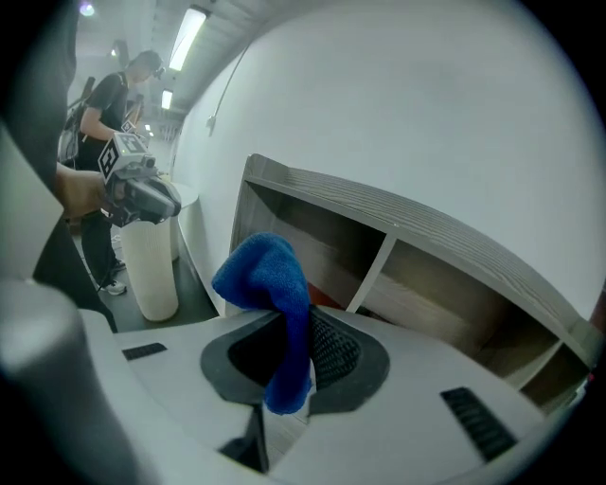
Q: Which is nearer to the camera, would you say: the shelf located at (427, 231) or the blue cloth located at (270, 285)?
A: the blue cloth
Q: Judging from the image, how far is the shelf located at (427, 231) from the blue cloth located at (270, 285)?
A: approx. 257 millimeters
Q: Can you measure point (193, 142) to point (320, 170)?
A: approx. 1868 millimeters
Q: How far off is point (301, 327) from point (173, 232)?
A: approx. 1647 millimeters
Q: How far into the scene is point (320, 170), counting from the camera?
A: approx. 333 millimeters
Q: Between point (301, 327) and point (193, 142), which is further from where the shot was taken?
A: point (193, 142)
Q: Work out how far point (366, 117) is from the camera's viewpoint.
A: approx. 250 millimeters
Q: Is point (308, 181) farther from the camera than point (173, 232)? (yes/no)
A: no
